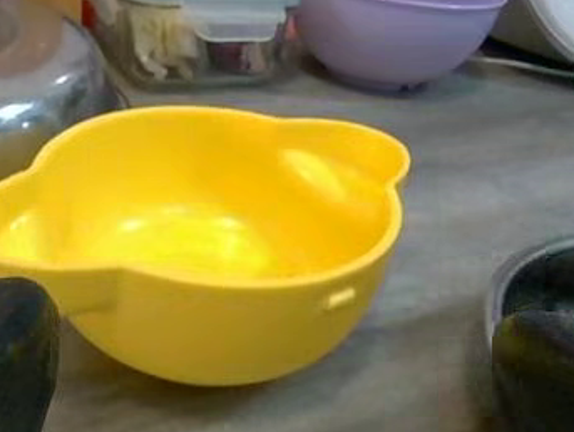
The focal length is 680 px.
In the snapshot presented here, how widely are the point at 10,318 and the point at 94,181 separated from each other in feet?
0.476

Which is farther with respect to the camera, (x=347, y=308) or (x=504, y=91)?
(x=504, y=91)

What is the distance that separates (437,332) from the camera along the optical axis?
223 millimetres

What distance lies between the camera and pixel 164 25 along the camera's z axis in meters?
0.366

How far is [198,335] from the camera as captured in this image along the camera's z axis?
16.6cm

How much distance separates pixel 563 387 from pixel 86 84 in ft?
0.717

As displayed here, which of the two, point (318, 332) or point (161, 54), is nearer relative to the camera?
point (318, 332)

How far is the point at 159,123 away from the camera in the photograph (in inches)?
9.35

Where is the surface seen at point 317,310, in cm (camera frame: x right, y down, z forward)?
(0.7, 2.4, 17.1)

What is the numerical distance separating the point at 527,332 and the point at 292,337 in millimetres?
85

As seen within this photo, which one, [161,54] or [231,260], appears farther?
[161,54]

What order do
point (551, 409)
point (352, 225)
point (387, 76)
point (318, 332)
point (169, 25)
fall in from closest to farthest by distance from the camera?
point (551, 409)
point (318, 332)
point (352, 225)
point (169, 25)
point (387, 76)

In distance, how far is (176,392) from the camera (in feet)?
0.598

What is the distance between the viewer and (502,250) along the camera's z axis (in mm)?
280

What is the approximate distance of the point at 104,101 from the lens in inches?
10.59

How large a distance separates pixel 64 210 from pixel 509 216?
19.4 cm

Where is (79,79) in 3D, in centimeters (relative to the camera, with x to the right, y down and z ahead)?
(-7.9, -5.2, 25.7)

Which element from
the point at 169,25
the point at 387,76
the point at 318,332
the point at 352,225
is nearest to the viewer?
the point at 318,332

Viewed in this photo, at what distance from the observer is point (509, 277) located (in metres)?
0.215

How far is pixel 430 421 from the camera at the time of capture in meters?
0.190

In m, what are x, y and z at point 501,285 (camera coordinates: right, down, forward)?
(0.065, 0.021, 0.211)

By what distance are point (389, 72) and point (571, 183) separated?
132 millimetres

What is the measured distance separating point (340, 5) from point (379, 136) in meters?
0.194
